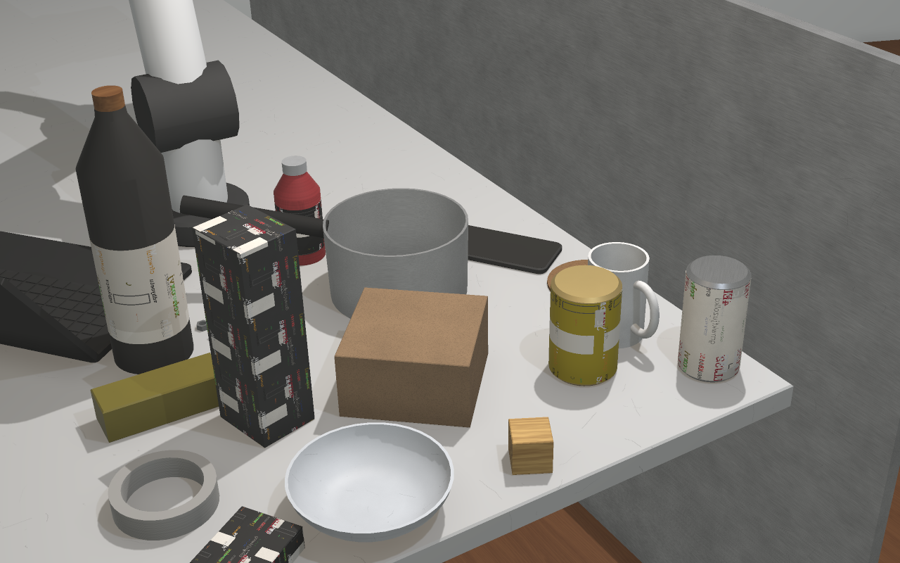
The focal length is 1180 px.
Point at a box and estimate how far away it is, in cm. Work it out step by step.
Pixel: (413, 357)
Endpoints: (336, 349), (485, 362)
Size in pixels = √((485 − 336)² + (362 − 349)²) = 150 px
Real size ≈ 16.1 cm
Depth = focal length × real size ÷ size in pixels = 1180 × 16.1 ÷ 150 = 126.7 cm
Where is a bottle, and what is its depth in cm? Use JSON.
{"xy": [300, 202], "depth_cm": 144.3}
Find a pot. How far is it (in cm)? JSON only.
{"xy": [380, 234], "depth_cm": 148.0}
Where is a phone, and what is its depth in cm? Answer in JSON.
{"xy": [511, 250], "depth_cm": 149.3}
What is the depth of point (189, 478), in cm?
114.1
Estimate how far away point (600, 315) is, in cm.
120.8
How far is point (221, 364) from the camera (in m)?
1.174
